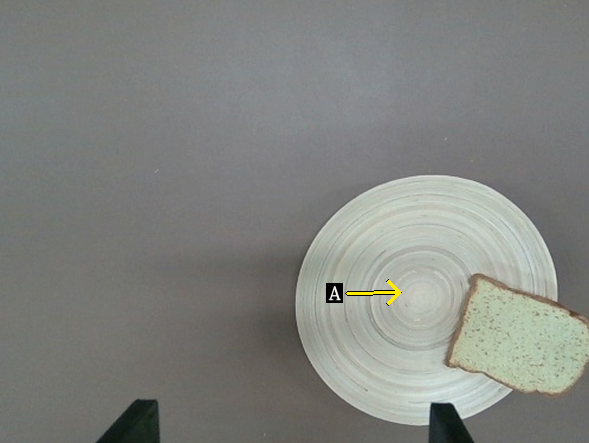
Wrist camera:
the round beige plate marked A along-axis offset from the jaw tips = 38.1 cm
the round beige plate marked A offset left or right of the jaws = right by 9.7 cm
